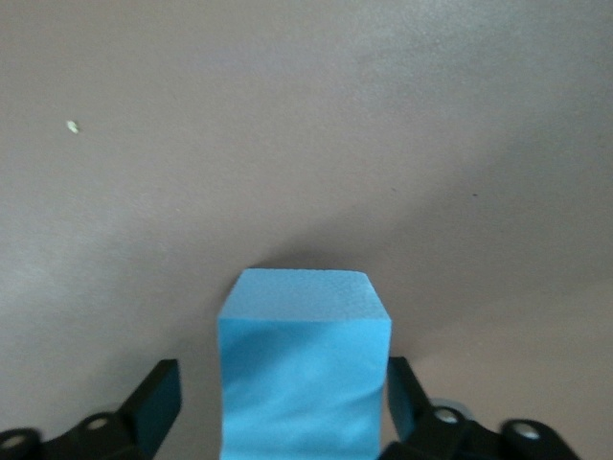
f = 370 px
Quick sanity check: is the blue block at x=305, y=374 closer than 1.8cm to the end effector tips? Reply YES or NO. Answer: NO
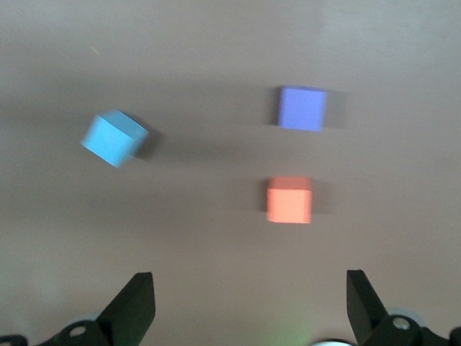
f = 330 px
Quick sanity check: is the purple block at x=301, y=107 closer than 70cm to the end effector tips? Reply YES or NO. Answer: YES
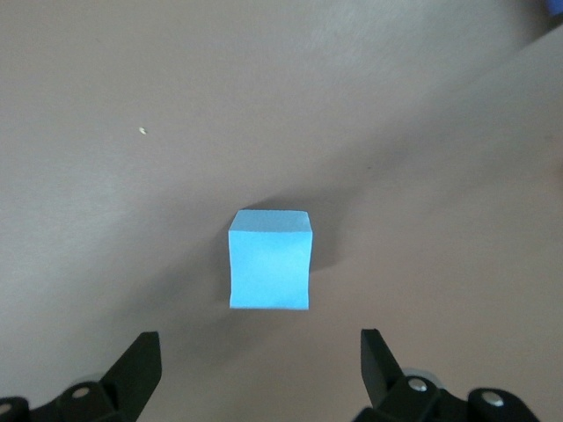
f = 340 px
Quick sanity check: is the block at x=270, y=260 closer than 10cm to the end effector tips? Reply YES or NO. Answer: YES
